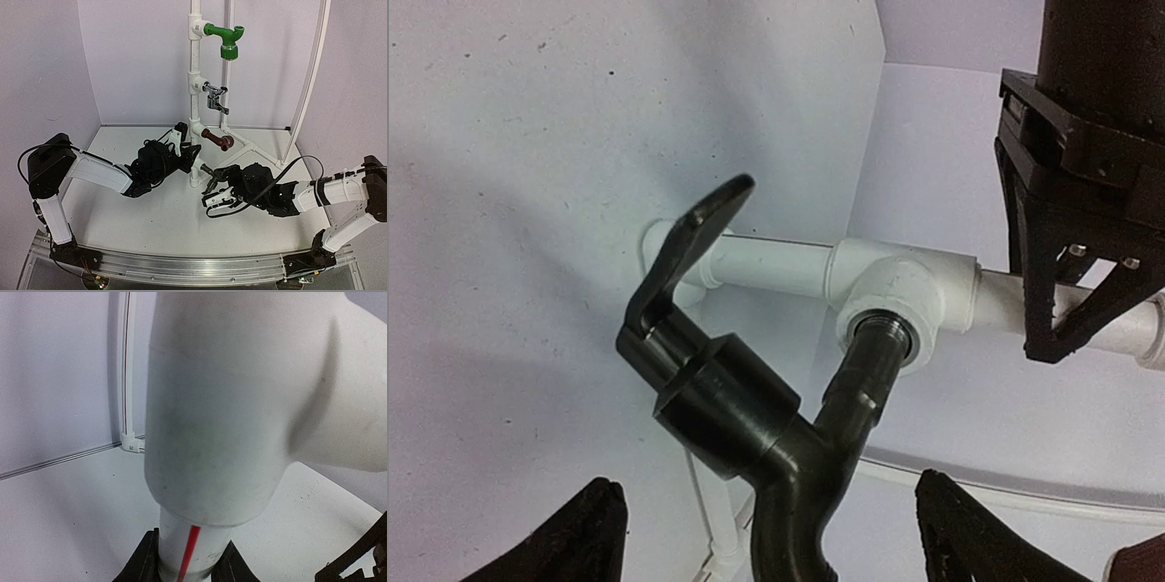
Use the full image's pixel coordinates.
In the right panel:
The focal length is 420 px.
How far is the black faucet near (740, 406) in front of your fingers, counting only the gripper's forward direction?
~15 mm.
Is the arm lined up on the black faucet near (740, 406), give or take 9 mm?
Nope.
